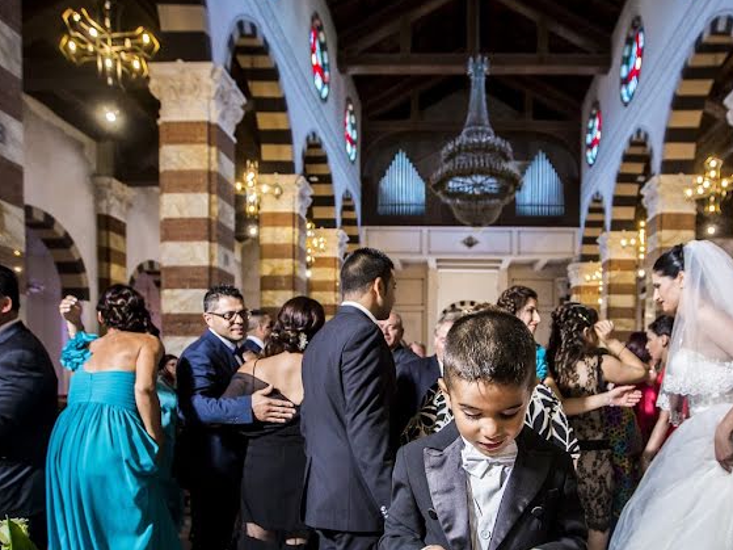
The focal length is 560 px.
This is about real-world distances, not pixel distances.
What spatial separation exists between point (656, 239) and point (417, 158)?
9.88 meters

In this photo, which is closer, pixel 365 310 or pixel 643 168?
pixel 365 310

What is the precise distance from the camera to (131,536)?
241 cm

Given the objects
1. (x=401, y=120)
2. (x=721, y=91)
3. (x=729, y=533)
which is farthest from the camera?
(x=401, y=120)

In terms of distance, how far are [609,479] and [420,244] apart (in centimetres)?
1465

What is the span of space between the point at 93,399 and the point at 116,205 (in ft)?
35.7

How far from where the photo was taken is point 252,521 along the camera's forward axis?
247 cm

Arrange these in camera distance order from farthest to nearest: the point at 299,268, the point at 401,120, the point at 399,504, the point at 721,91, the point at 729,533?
the point at 401,120 → the point at 721,91 → the point at 299,268 → the point at 729,533 → the point at 399,504

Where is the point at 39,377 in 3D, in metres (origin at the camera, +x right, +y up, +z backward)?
(-1.22, -0.40, -2.33)

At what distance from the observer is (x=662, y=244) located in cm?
854

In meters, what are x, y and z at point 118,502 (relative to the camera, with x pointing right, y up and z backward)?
(-0.99, -0.93, -2.41)

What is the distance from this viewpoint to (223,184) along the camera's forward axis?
20.6 ft

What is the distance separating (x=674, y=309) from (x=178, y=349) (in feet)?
16.0

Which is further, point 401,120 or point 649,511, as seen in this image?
point 401,120

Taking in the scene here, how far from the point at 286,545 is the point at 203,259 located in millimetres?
4083

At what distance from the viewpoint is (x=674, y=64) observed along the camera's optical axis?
8024 millimetres

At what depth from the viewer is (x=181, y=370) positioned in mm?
2935

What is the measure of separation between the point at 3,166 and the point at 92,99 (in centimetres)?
804

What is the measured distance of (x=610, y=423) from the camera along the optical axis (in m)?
2.76

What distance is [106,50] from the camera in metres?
6.21

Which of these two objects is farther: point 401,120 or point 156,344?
point 401,120

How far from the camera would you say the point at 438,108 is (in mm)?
17725

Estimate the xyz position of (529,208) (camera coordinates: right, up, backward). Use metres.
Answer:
(5.03, 2.05, -16.85)
